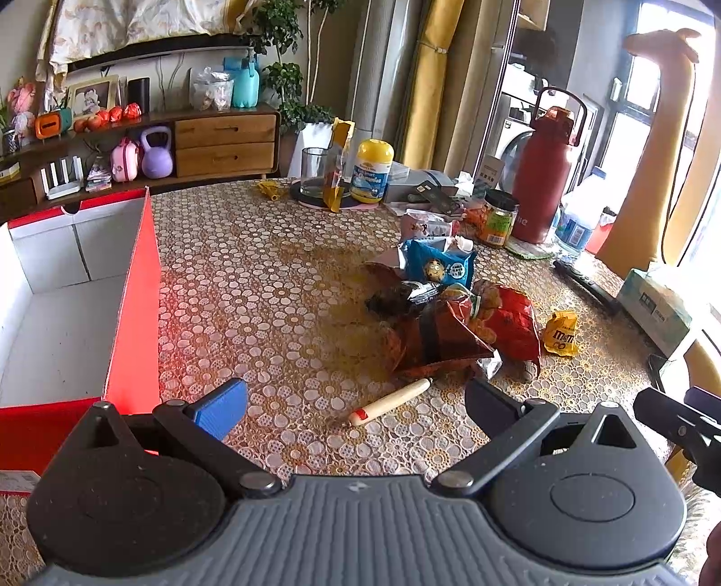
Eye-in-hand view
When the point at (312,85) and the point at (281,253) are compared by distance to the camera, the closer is the point at (281,253).
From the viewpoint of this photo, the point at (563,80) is 149 centimetres away.
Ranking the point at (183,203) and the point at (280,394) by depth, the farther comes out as the point at (183,203).
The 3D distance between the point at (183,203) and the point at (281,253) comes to 24 centimetres.
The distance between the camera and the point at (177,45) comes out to 113 centimetres.
